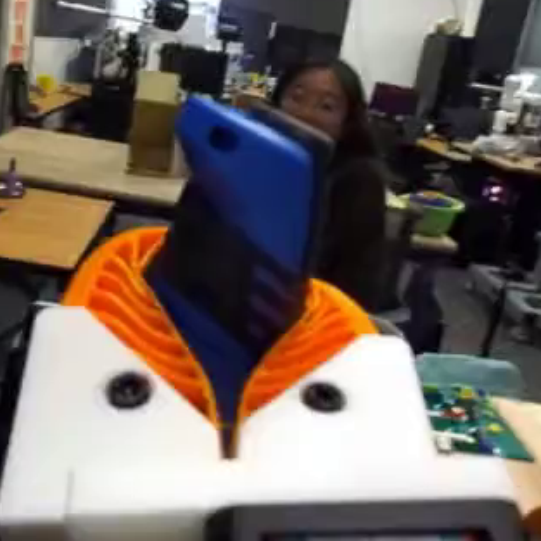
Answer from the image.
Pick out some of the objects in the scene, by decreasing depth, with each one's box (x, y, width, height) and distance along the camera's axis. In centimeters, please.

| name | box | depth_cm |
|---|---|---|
| computer monitor | [368, 83, 52, 35] | 617.4 |
| computer monitor | [161, 43, 67, 56] | 554.4 |
| black office chair | [442, 107, 52, 35] | 539.6 |
| cardboard box | [128, 71, 55, 105] | 250.7 |
| green bowl | [403, 192, 62, 45] | 250.6 |
| green circuit board | [422, 384, 112, 77] | 88.2 |

